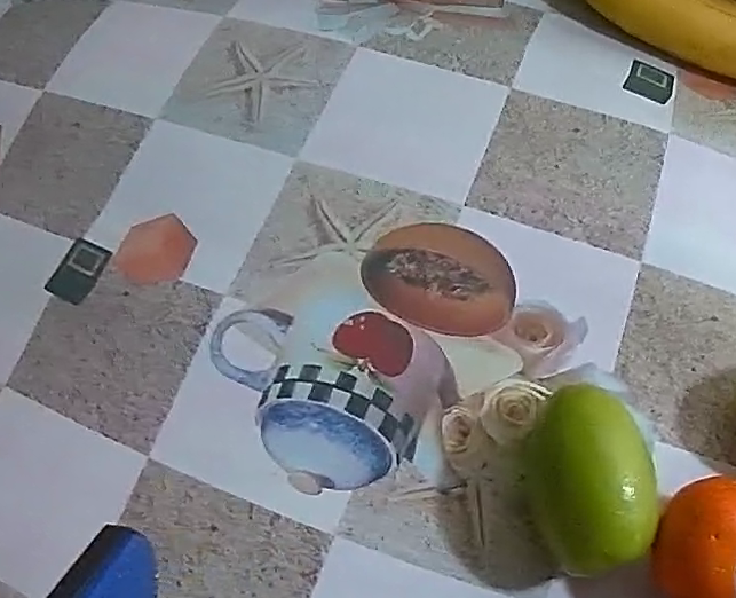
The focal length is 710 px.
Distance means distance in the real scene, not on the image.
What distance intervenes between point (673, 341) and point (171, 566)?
0.180 meters

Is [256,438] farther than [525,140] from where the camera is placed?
No

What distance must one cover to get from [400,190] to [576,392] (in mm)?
103

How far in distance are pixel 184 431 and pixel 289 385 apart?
0.124 ft

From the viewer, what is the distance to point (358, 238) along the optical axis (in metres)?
0.249

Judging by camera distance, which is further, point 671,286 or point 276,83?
point 276,83

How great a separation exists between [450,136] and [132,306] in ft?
0.441

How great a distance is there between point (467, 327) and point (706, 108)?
0.146m

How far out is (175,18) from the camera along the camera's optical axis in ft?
1.003

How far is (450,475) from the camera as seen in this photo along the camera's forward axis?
0.688 ft

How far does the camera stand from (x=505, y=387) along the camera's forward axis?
221 mm

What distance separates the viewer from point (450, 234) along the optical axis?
0.809ft

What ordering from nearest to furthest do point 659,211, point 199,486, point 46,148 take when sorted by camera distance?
point 199,486, point 659,211, point 46,148

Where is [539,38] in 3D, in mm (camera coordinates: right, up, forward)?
(74, 116, 289)

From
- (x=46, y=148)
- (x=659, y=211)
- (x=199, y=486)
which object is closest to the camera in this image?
(x=199, y=486)

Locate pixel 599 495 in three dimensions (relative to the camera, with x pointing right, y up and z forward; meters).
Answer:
(0.060, -0.051, 0.172)

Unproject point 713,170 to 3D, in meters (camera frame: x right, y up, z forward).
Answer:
(0.135, 0.052, 0.250)

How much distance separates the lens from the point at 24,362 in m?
0.237

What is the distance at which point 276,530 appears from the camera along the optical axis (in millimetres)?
205

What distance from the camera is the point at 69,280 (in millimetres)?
251

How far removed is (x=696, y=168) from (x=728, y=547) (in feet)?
0.500

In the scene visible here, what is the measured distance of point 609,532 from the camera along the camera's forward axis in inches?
6.64

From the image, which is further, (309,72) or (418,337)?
(309,72)
